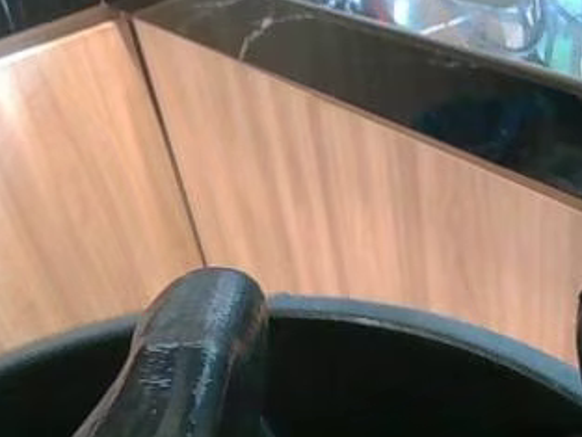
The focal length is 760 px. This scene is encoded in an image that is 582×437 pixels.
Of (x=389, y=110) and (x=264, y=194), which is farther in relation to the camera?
(x=264, y=194)

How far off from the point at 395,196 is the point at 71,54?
642 mm

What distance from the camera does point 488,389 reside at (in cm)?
20.2

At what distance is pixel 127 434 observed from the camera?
65 millimetres

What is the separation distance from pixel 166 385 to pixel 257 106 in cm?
94.1

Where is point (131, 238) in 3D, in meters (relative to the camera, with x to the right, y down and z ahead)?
(-0.291, 0.038, 1.410)

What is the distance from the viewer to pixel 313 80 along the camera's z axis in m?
0.851

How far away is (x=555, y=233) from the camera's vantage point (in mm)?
635

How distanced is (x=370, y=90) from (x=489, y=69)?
18.2cm

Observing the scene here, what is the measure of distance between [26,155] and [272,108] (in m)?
0.481

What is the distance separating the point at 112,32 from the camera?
123.1 centimetres

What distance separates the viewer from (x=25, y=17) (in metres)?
1.173

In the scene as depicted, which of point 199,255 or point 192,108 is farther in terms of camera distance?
point 199,255

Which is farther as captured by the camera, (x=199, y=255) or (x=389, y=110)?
(x=199, y=255)

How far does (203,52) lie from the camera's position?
41.33 inches

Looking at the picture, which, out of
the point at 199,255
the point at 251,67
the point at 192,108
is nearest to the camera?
the point at 251,67

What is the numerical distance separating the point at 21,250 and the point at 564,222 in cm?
96.0

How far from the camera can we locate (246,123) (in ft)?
3.430

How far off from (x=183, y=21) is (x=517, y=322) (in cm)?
61.5

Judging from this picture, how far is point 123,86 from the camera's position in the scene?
127.9cm

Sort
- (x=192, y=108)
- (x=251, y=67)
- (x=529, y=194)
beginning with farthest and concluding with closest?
1. (x=192, y=108)
2. (x=251, y=67)
3. (x=529, y=194)

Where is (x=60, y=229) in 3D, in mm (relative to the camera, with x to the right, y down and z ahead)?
(-392, 19, 1321)

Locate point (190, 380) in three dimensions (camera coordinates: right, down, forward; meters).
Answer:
(-0.009, 0.015, 0.071)
